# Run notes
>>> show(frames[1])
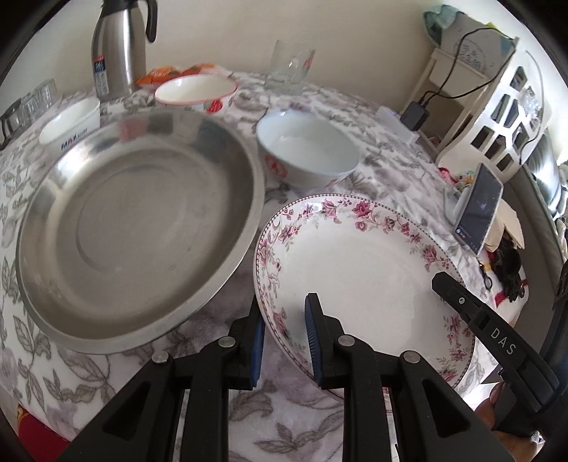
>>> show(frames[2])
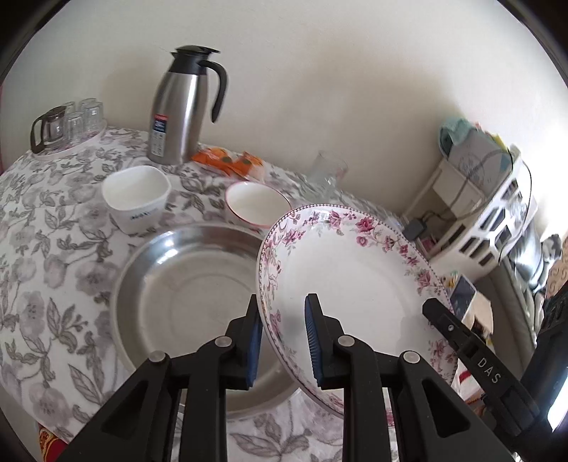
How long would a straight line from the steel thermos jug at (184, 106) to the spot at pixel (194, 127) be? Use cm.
6.0
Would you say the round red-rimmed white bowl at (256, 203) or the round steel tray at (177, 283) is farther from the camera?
round red-rimmed white bowl
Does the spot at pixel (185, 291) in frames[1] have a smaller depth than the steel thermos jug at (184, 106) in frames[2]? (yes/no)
yes
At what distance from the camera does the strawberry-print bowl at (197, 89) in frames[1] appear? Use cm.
25.5
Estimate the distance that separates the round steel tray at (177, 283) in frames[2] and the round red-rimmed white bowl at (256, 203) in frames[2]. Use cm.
21.8
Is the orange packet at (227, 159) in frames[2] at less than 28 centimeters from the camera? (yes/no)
no
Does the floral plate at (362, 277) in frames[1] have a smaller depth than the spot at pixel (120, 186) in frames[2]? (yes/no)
yes
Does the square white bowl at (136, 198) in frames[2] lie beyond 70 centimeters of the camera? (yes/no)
no
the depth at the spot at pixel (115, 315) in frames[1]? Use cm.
11.0
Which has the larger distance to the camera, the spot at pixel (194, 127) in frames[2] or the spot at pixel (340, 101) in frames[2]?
spot at pixel (340, 101) in frames[2]
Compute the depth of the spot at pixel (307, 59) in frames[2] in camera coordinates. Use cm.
40.9
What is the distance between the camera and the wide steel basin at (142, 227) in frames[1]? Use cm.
14.8
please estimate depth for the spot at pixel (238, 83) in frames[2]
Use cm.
45.3
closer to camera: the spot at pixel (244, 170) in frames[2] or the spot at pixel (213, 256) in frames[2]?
spot at pixel (213, 256) in frames[2]
